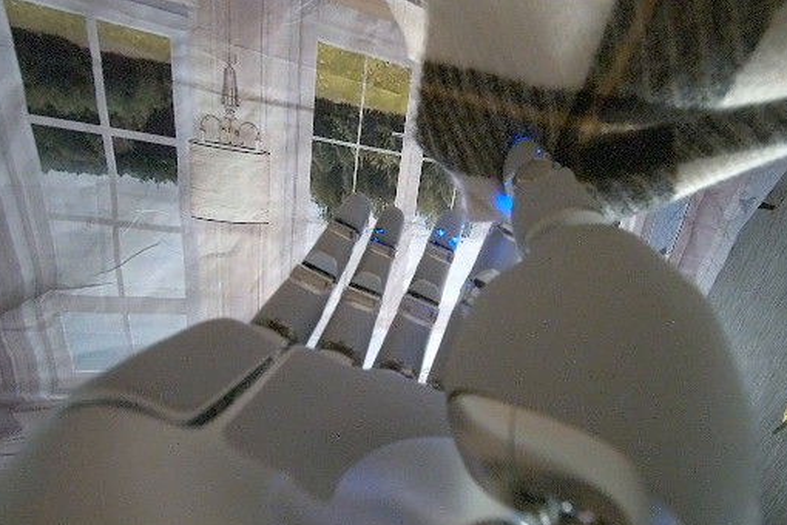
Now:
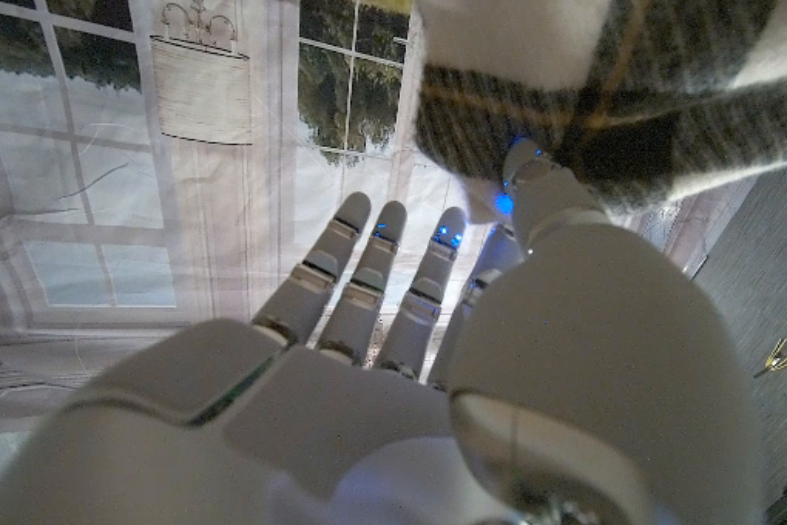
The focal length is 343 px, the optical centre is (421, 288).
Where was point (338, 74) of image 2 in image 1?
[345, 163]
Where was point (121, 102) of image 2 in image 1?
[159, 193]
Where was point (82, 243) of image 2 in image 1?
[112, 313]
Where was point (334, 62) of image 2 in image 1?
[341, 154]
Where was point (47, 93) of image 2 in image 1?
[99, 188]
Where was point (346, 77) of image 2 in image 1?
[352, 165]
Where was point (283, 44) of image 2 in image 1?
[299, 141]
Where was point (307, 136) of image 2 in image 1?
[317, 214]
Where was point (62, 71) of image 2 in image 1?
[114, 170]
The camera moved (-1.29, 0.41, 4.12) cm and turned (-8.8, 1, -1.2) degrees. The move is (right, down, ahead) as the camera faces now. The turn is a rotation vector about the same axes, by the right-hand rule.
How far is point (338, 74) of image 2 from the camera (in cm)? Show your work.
Match in image 1: (345, 163)
Lens distortion: small, but non-square pixels can throw off triangulation
Estimated depth ≈ 50.8 cm
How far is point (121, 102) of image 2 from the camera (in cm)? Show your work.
Match in image 1: (159, 193)
Lens distortion: small, but non-square pixels can throw off triangulation
Estimated depth ≈ 44.9 cm
